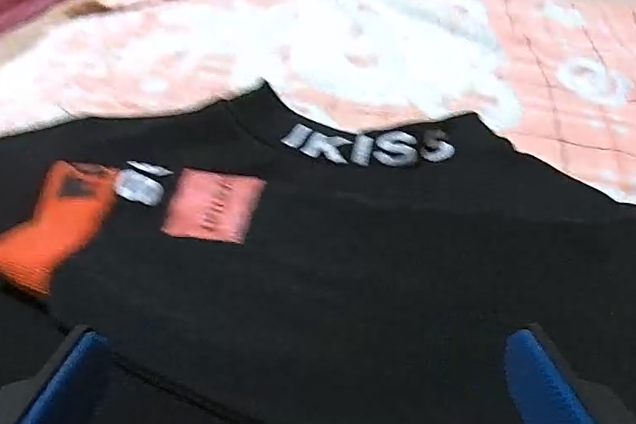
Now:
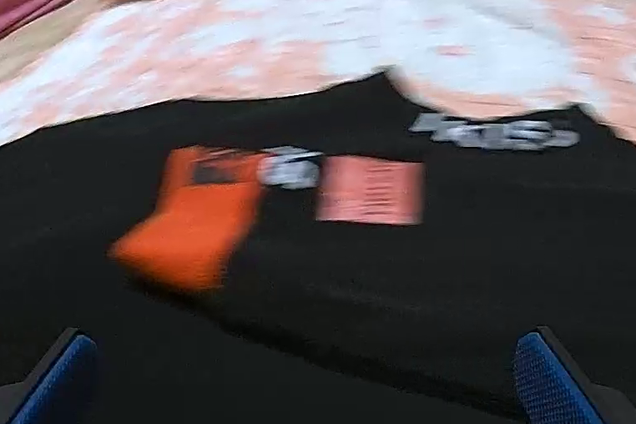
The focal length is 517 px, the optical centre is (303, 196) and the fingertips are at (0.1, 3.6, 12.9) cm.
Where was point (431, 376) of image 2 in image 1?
[201, 393]
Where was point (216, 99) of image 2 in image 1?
[118, 114]
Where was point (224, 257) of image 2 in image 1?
[59, 265]
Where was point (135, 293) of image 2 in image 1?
[5, 295]
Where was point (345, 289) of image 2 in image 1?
[151, 301]
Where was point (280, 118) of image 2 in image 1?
[152, 134]
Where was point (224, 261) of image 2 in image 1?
[58, 269]
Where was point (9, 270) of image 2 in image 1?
out of view
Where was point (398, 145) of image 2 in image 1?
[260, 159]
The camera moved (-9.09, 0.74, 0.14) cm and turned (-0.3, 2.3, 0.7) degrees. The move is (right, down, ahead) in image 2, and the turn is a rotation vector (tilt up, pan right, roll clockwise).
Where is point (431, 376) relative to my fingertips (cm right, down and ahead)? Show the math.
In image 1: (201, 393)
Lens distortion: noticeable, but triangulation still works here
With the camera's turn undone = (201, 393) rotated by (0.3, -2.3, -0.7) degrees = (182, 393)
Disparity in x = 182 - 431 = -249 px
Pixels from centre = 182 - 303 = -121 px
Depth = (focal length · move right - pixels from centre · move ahead) / disparity = (517 · (-9.09) - (-121) · 0.14) / (-249) = (-4699.53 - (-16.94)) / (-249) = -4682.59 / (-249) = 18.8 cm
Right of the camera ≈ 5.0 cm
Down from the camera ≈ 7.0 cm
From the fingertips = (right, down, depth) - fingertips = (5.0, 7.0, 18.8) - (0.1, 3.6, 12.9) = (4.9, 3.4, 5.9) cm
Would closing now pinch that exact spot? no
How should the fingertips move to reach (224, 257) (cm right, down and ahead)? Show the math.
In image 1: (59, 265)
Lens distortion: too large to triangulate
Depth ≈ 21.3 cm
Right of the camera = (x - centre x) · depth / focal length = (224 - 303) · 21.3 / 517 = -3.3 cm
Down from the camera = (y - centre y) · depth / focal length = (257 - 196) · 21.3 / 517 = 2.5 cm
From the fingertips = (right, down, depth) - fingertips = (-3.3, 2.5, 21.3) - (0.1, 3.6, 12.9) = (-3.4, -1.1, 8.4) cm
Would closing now pinch that exact spot? no
